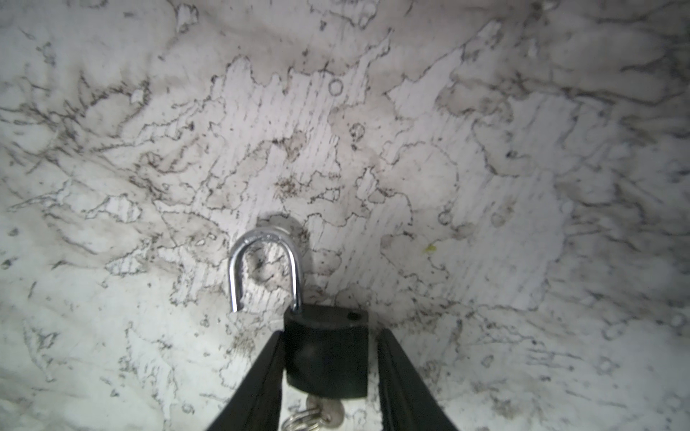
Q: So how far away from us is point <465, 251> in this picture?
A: 0.087 meters
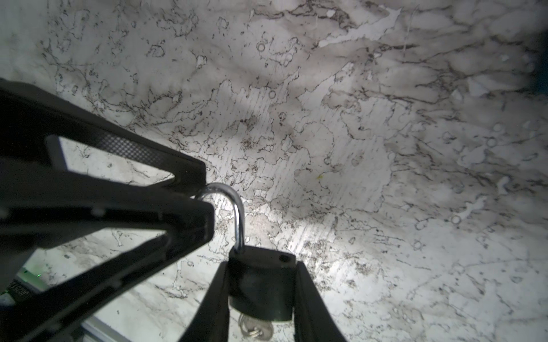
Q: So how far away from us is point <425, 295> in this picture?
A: 0.129 meters
